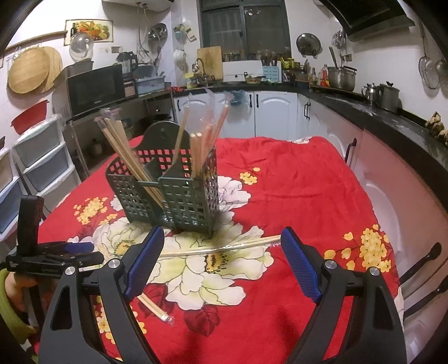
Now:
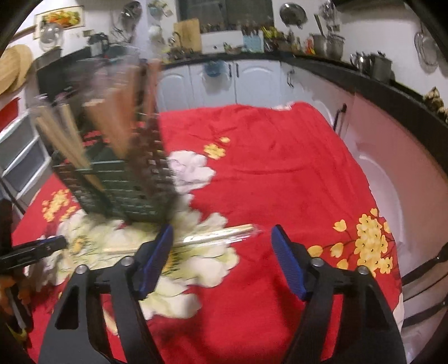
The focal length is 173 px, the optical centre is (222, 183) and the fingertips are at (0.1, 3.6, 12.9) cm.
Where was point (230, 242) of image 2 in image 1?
[267, 247]
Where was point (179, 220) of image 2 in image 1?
[224, 231]
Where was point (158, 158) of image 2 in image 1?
[212, 181]
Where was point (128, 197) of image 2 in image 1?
[185, 209]
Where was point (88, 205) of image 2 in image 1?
[135, 214]
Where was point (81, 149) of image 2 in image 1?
[140, 164]
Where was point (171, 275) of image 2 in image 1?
[220, 273]
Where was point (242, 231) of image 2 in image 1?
[276, 240]
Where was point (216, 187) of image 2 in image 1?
[253, 207]
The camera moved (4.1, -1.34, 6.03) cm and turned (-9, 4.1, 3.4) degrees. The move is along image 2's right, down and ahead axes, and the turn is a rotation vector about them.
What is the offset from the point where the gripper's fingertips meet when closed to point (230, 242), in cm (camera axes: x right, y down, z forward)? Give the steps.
Same point in image 1: (267, 247)
Lens distortion: too large to triangulate
Depth: about 18.0 cm
Right of the camera: about 0.9 cm
Down from the camera: about 6.4 cm
From the fingertips = (right, down, depth) - fingertips = (0.9, 6.4, 18.0) - (0.1, 3.6, 12.9) = (0.8, 2.8, 5.1) cm
Between the fingers? no
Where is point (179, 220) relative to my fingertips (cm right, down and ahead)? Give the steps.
Same point in image 1: (224, 231)
Lens distortion: small
Corrected for the turn = (224, 231) rotated by (9, -4.1, -3.4) degrees = (214, 203)
Parallax in x = 214 - 179 = 35 px
Pixels from centre = 214 - 222 = -8 px
Depth = (focal length * move right - pixels from centre * move ahead) / parallax = (173 * 4.1 - (-8) * 6.03) / 35 = (709.3 - (-48.24)) / 35 = 757.54 / 35 = 21.6 cm
Right of the camera: about -5.7 cm
Down from the camera: about 4.8 cm
From the fingertips = (right, down, depth) - fingertips = (-5.7, 4.8, 21.6) - (0.1, 3.6, 12.9) = (-5.8, 1.2, 8.7) cm
Between the fingers? no
